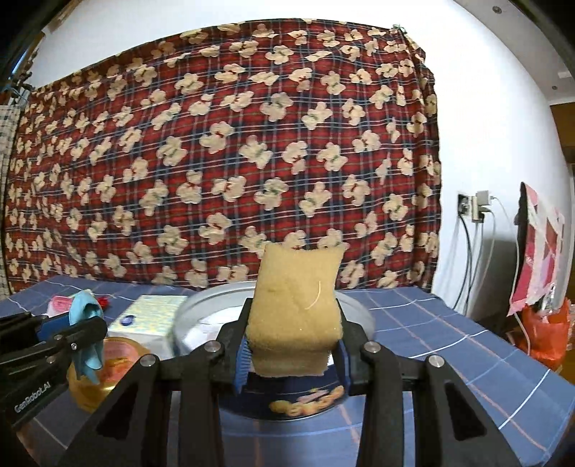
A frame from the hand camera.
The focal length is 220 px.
Does point column 120, row 220 appear closer to the camera than point column 412, row 155 in this picture? -> Yep.
Which one's further back, point column 226, row 201 or point column 440, row 248? Tell me briefly. -> Point column 440, row 248 is more distant.
Camera distance of point column 338, row 149? Tell me briefly. -> 49.9 centimetres.
How far is it from point column 120, row 220 over to point column 226, row 201? Tell me briefly. -> Estimated: 28.5 centimetres.
Measure how far point column 435, row 325 and point column 126, row 245 are from each other. Tell me briefly. -> Roughly 72.2 centimetres in a straight line.
From the camera, how far is point column 435, row 325? Tell me briefly. -> Approximately 34.4 centimetres.
